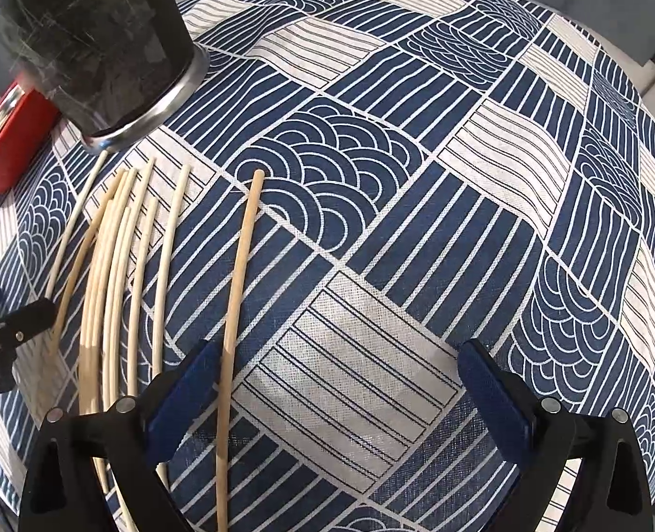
distance from camera to the spot at (x=451, y=124)? Measure in cm. -> The spot at (x=451, y=124) sits about 14.0 centimetres away.
What's the straight distance from the spot at (x=451, y=124) over to the spot at (x=279, y=17)? Measure in cm. -> Just about 16.9 centimetres.
Estimate the camera's range to the spot at (x=279, y=17). Measure in cm. -> Looks like 17.4 centimetres.
Along the viewing direction, how far away is the spot at (x=366, y=119)? Measure in cm. -> Looks like 14.2 centimetres.
How far is the spot at (x=563, y=247) from where the picture was taken? Measure in cm. -> It's 11.9 centimetres away.
From this vantage point, how far off is the spot at (x=247, y=311)? Measure in cm. -> About 11.9 centimetres.
